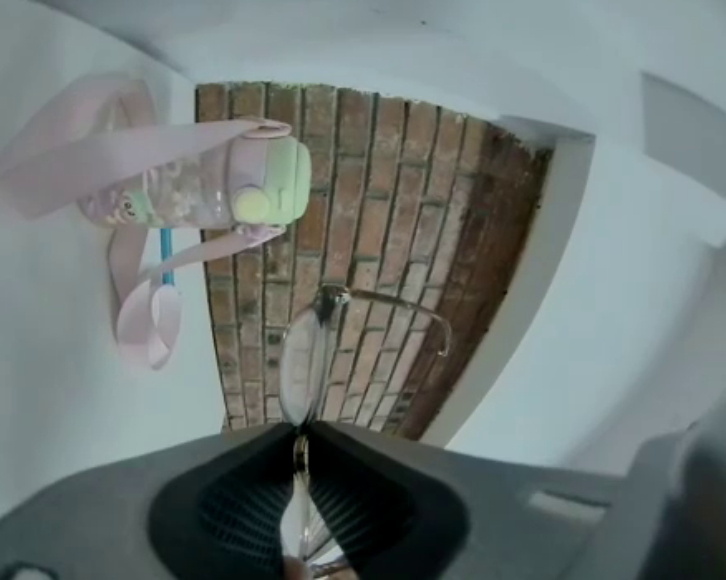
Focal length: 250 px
How far into the scene is the surface at (473,249), counting from the camera?
a: 56.4 centimeters
b: 86.2 centimeters
Answer:
a
Depth check: is the surface at (367,347) in front of the surface at (421,378) from the camera's point of view?
a: No
b: Yes
Answer:
b
depth from camera for the surface at (254,390)
a: 61.4 centimeters
b: 225.4 centimeters
c: 117.7 centimeters
Answer:
a
